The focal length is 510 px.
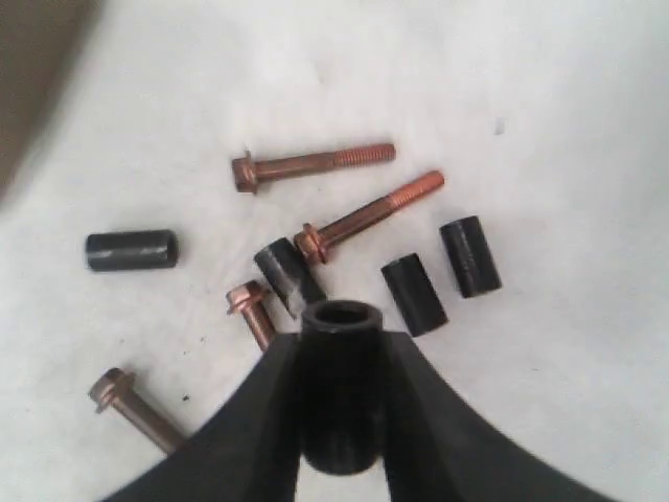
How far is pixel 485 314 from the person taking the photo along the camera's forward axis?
298 millimetres

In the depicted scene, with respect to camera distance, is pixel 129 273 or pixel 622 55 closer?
pixel 129 273

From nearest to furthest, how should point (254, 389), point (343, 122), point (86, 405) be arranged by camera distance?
point (254, 389) < point (86, 405) < point (343, 122)

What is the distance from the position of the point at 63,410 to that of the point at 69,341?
1.32 inches

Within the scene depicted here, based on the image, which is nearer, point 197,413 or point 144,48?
point 197,413

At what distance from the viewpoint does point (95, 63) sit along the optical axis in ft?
1.114

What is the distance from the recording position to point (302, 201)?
31.5 centimetres

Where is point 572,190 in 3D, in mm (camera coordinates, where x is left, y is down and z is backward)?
(-156, -25, -341)

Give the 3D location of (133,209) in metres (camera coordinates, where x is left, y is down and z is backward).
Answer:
(0.117, -0.011, -0.299)

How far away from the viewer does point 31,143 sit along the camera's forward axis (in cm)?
29.4

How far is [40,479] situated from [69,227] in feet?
0.418

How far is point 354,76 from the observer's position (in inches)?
14.18

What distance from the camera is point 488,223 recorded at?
0.324m

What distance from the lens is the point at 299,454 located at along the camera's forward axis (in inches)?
4.29

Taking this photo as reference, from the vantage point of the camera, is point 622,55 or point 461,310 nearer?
point 461,310

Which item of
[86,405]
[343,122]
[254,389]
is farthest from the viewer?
[343,122]

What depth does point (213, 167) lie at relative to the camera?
317mm

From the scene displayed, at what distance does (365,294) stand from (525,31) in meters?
0.245

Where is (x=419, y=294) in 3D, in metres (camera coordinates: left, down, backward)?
(-0.045, 0.035, -0.276)

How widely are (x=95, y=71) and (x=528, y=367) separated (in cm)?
32.0

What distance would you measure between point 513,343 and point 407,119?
15.9 cm

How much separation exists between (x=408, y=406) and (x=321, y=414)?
25 mm

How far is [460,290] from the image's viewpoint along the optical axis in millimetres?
295
